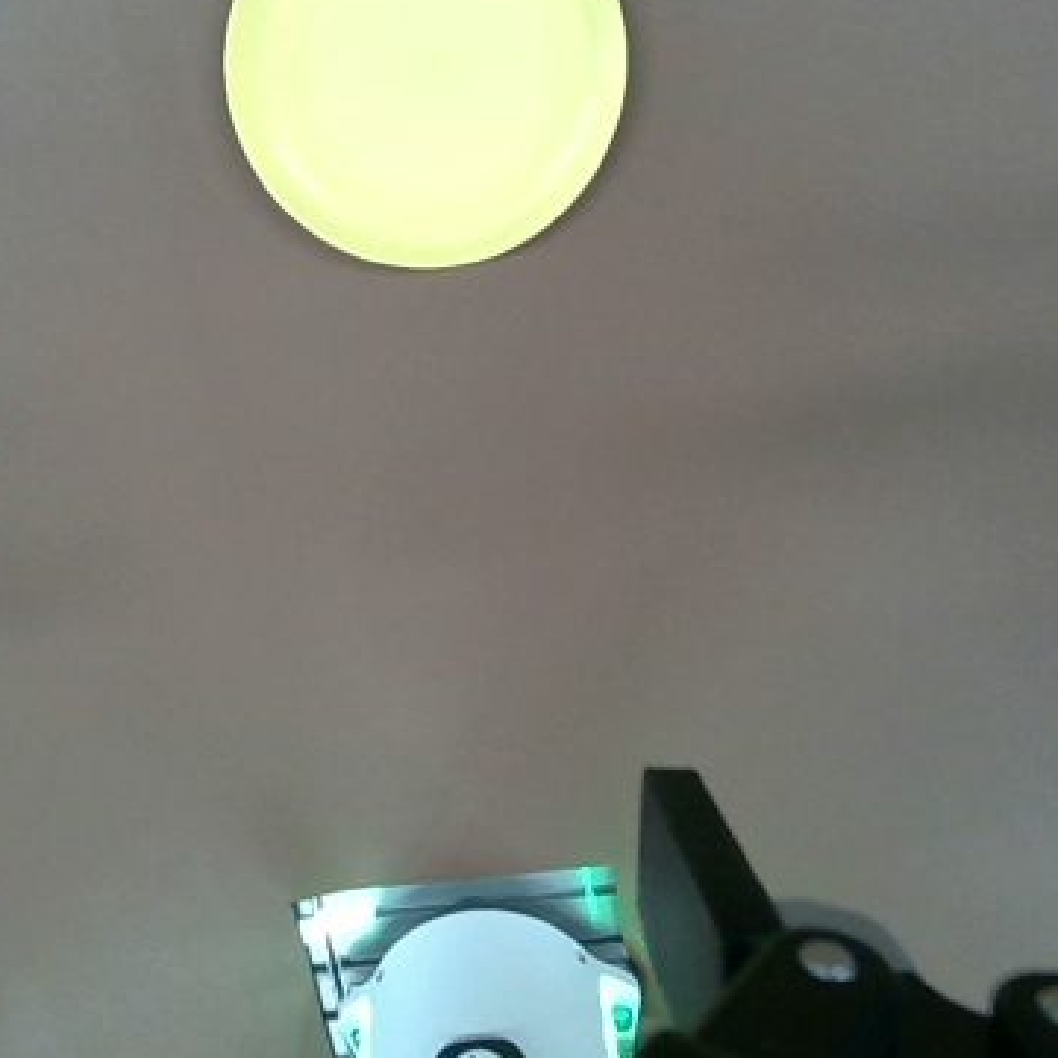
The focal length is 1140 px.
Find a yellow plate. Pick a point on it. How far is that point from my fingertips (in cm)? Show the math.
Where the fingertips would meet: pixel (317, 797), depth ≈ 16.4 cm
Yellow plate: pixel (427, 33), depth ≈ 53.0 cm
Forward = object depth - fingertip depth = 53.0 - 16.4 = 36.6 cm
Right of the fingertips ≈ 2.7 cm
Down from the fingertips ≈ -22.3 cm
Total distance = √(forward² + right² + down²) = √(36.6² + 2.7² + (-22.3)²) = 42.9 cm
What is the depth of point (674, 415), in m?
0.59
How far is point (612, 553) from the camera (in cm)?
61.3
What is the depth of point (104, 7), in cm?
53.5
